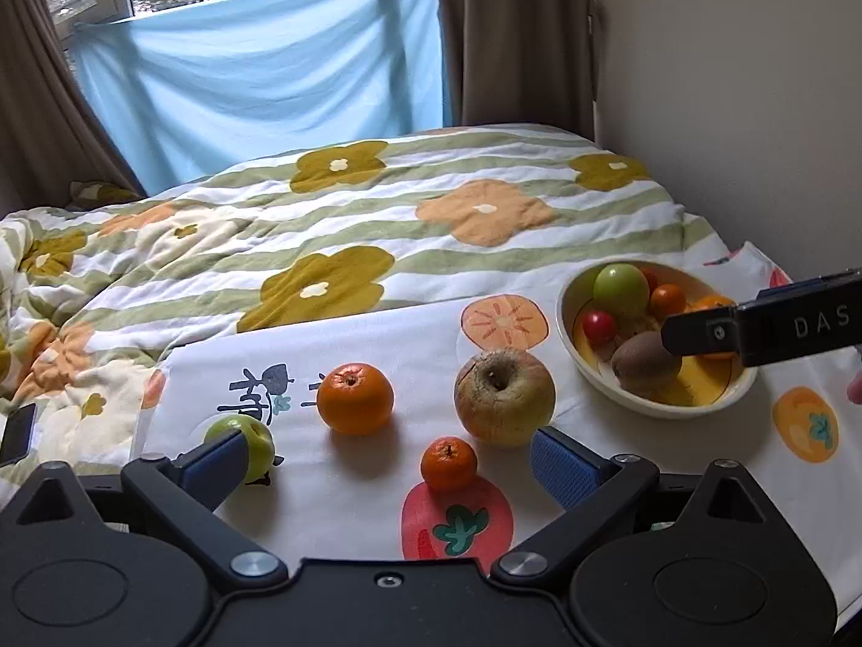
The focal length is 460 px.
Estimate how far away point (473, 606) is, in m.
0.054
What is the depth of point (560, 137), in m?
1.240
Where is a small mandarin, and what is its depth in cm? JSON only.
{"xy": [448, 462], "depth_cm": 29.3}
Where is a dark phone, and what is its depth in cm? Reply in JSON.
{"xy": [16, 434], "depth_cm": 61.0}
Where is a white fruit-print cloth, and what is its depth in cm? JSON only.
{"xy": [335, 492], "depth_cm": 31.6}
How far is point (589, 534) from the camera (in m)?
0.068
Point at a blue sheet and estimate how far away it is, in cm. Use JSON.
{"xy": [262, 76], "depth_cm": 136.7}
